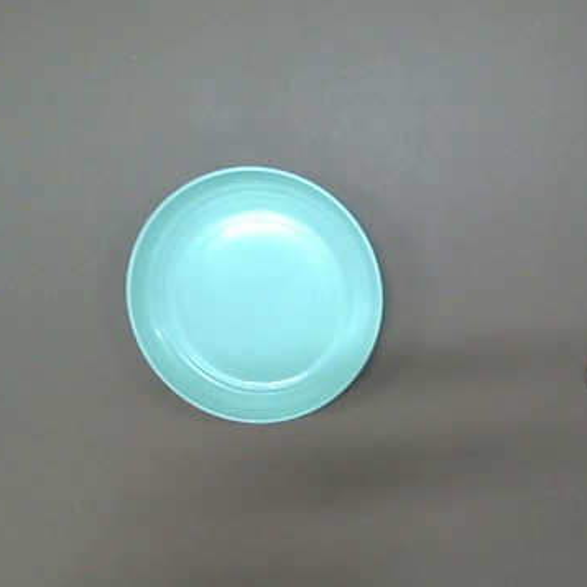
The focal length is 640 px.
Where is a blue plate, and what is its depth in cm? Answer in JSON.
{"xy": [257, 293], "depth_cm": 50.8}
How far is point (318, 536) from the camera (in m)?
0.56
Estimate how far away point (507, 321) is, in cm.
51.8
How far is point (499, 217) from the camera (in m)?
0.50
